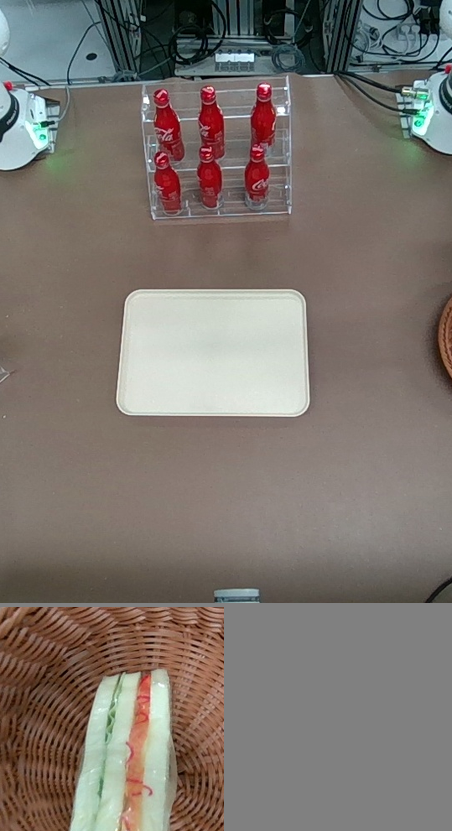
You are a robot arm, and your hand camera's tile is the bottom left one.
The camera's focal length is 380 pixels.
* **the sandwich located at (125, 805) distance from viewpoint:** 20.2cm
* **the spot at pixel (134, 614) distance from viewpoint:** 26.2cm
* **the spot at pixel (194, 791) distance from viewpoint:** 27.8cm
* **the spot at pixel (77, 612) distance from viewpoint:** 25.2cm
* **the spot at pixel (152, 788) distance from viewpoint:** 20.6cm
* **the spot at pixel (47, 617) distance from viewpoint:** 24.9cm
